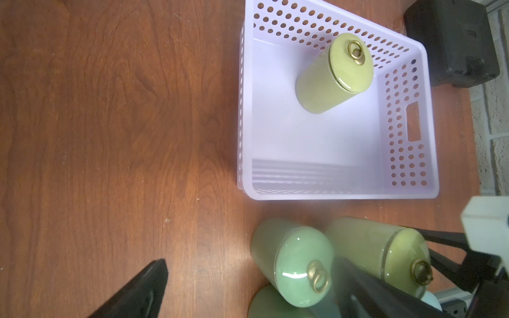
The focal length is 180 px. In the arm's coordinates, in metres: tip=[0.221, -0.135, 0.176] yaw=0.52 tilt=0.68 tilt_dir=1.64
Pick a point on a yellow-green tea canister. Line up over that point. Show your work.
Yellow-green tea canister: pixel (336, 77)
Where the gripper would land: (211, 216)
Offset right in the picture: about 0.151 m
Offset up in the picture: about 0.176 m
Picture right, in the arm's axes = (cos(yaw), sin(yaw)) = (cos(0.52), sin(0.52)) = (0.868, 0.497)
Picture up, in the arm's axes = (-sin(yaw), cos(yaw)) = (-0.497, 0.868)
Move = offset right * picture right + offset up * picture up = 0.151 * (0.868, 0.497) + 0.176 * (-0.497, 0.868) = (0.044, 0.228) m
New position = tip + move = (0.221, -0.135) + (0.044, 0.228) = (0.265, 0.093) m
Length of the move = sqrt(0.044^2 + 0.228^2) = 0.232 m
Lined up before the move (within 0.02 m)? 0.232 >= 0.02, so no
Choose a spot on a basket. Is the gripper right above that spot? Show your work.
Basket: pixel (356, 151)
Where the gripper would land: (211, 216)
Offset right in the picture: about 0.274 m
Offset up in the picture: about 0.102 m
Picture right, in the arm's axes = (cos(yaw), sin(yaw)) = (cos(0.52), sin(0.52)) = (0.868, 0.497)
Picture up, in the arm's axes = (-sin(yaw), cos(yaw)) = (-0.497, 0.868)
Move = offset right * picture right + offset up * picture up = 0.274 * (0.868, 0.497) + 0.102 * (-0.497, 0.868) = (0.187, 0.225) m
New position = tip + move = (0.221, -0.135) + (0.187, 0.225) = (0.408, 0.090) m
Length of the move = sqrt(0.187^2 + 0.225^2) = 0.293 m
Lined up (within 0.02 m)? 0.293 >= 0.02, so no
